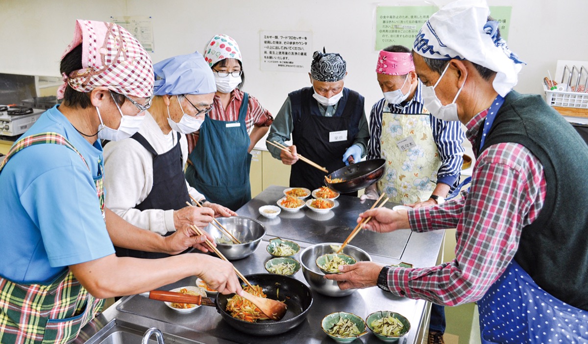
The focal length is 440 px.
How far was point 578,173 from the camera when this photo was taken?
1.22 metres

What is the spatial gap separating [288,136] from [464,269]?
2.06 metres

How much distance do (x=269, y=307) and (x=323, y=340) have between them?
0.24m

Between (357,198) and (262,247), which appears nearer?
(262,247)

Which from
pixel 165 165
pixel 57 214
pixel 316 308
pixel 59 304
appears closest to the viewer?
pixel 57 214

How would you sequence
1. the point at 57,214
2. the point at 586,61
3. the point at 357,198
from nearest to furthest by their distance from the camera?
the point at 57,214 < the point at 357,198 < the point at 586,61

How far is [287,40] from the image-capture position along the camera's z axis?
14.5ft

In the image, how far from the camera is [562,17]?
137 inches

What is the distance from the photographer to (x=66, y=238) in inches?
45.9

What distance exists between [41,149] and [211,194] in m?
1.80

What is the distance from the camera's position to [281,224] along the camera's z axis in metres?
2.53

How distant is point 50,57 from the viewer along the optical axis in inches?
219

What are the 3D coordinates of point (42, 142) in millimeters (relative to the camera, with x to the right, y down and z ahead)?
(-697, -83, 1215)

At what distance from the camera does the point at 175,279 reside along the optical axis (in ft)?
4.52

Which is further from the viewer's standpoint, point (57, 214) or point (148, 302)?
point (148, 302)

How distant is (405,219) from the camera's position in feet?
6.26

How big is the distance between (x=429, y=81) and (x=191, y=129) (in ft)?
3.98

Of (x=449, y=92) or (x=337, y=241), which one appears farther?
(x=337, y=241)

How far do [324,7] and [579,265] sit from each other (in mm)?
3500

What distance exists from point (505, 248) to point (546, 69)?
2.98 m

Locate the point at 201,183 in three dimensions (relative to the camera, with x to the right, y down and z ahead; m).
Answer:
(-0.63, 0.08, 2.97)

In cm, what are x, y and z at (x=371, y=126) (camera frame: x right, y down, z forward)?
(54, -32, 307)

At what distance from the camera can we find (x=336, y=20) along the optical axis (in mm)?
4172
